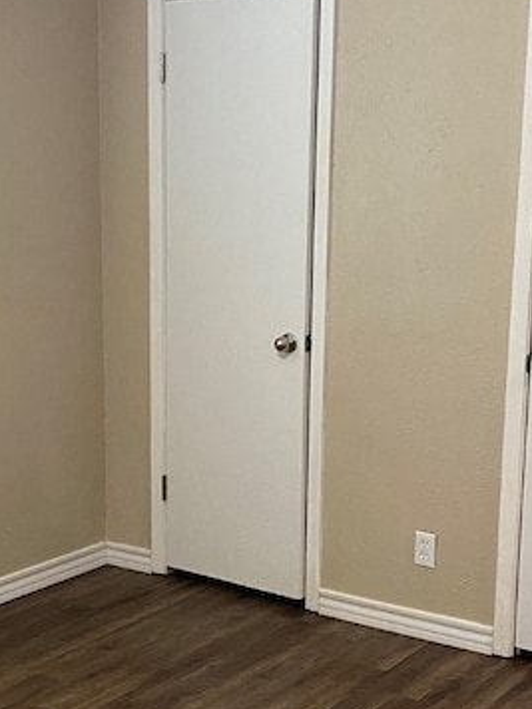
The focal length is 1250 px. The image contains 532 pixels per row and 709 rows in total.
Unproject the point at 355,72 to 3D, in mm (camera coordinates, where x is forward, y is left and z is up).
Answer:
(4029, -282, 889)

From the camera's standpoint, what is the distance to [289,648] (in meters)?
4.01

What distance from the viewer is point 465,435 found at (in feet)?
12.9

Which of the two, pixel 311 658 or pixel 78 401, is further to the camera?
pixel 78 401

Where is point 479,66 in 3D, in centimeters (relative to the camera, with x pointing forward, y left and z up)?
(380, -63, 85)

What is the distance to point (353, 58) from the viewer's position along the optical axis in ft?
13.2

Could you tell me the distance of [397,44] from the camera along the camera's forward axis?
12.9 ft

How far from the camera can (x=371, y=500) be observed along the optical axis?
13.7ft

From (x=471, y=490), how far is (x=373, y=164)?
1.08m

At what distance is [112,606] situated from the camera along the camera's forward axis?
4.37 metres

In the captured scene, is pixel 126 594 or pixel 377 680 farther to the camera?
pixel 126 594

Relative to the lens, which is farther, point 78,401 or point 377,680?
point 78,401

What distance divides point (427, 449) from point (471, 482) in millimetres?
180

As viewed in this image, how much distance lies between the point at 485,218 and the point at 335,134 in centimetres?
59

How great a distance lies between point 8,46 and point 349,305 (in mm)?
1427

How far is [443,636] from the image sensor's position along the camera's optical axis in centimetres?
406

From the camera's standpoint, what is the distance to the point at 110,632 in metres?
4.13

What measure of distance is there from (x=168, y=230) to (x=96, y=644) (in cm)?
149

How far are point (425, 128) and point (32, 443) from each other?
1.76m

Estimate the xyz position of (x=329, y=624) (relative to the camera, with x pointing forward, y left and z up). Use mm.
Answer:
(4228, -218, -926)

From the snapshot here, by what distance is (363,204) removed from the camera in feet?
13.3
